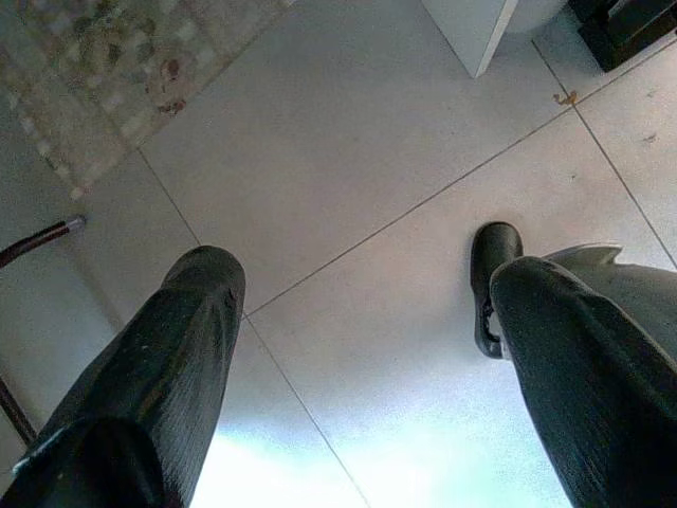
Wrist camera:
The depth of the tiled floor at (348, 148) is 64.1 cm.
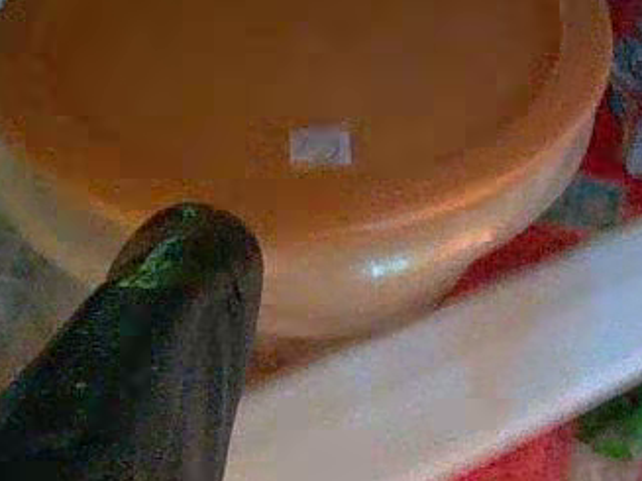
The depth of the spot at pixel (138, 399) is 6.7 cm.
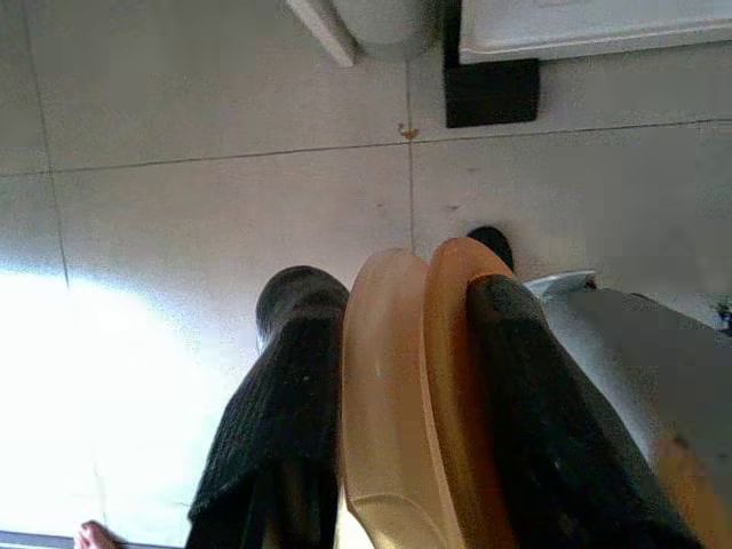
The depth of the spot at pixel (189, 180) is 70.4 cm.
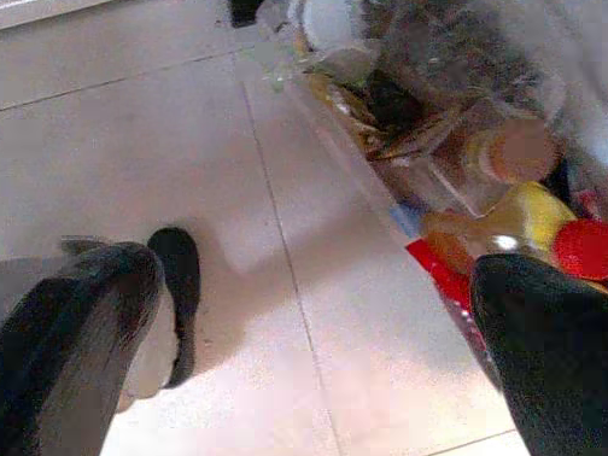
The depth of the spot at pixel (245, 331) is 61.1 cm.
